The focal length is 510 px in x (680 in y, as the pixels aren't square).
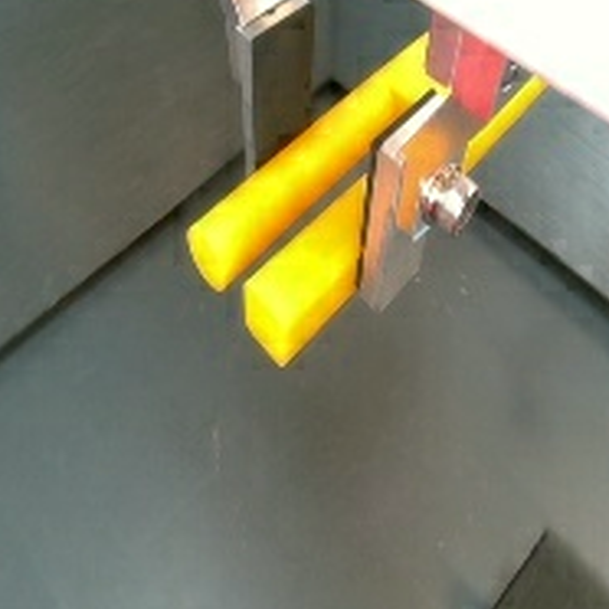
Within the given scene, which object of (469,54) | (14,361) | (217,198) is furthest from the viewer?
(217,198)

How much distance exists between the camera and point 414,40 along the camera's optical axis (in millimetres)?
307

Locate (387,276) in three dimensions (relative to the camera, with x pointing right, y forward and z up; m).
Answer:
(0.022, 0.137, 0.006)

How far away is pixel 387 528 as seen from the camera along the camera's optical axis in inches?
8.29

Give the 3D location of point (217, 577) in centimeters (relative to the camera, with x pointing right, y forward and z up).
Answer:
(-3.4, 19.7, -8.0)

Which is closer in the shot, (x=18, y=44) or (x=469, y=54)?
(x=469, y=54)

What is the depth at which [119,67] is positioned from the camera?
253mm

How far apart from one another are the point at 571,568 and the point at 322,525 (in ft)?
0.298

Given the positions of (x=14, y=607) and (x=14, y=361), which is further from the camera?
(x=14, y=361)

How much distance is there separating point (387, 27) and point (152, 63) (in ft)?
0.468

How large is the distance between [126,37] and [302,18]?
0.144 meters

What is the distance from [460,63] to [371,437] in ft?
0.478

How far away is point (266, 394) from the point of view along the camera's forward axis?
23.5 cm

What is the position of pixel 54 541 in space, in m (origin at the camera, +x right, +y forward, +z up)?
(-0.100, 0.199, -0.071)

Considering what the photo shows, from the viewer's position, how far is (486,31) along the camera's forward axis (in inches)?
2.86

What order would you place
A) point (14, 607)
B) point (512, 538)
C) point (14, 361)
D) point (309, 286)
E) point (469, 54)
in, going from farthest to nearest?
point (14, 361)
point (512, 538)
point (14, 607)
point (309, 286)
point (469, 54)

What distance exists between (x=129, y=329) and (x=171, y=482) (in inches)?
2.55

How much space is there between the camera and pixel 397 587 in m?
0.200

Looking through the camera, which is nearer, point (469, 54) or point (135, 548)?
point (469, 54)

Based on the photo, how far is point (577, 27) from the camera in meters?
0.064

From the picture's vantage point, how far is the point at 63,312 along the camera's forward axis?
0.248 meters

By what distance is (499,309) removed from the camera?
0.266 metres

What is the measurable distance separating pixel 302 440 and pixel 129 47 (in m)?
0.168
